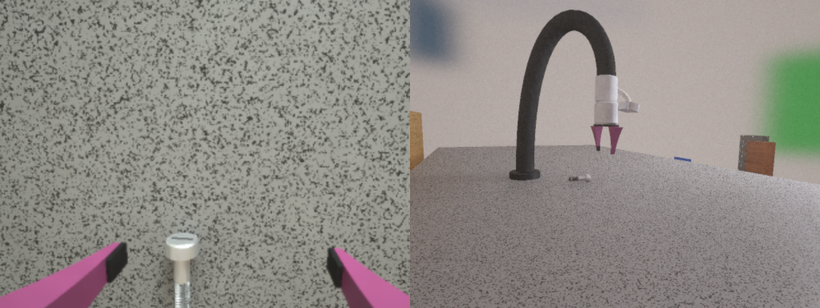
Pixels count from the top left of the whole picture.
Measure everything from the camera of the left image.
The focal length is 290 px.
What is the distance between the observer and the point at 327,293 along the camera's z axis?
0.678 feet

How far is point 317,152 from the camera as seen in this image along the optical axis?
19.2 centimetres

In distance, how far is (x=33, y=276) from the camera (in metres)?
0.24

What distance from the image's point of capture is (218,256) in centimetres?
21.7

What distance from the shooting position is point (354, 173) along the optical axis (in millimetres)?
190

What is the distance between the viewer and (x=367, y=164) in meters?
0.19

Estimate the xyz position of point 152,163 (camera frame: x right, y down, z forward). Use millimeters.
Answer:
(-36, 7, 214)

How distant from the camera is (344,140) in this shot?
0.616ft

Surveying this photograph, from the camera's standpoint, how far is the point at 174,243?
0.20 meters

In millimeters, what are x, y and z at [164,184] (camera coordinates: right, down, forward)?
(-28, 23, 215)

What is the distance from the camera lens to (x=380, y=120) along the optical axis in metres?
0.18
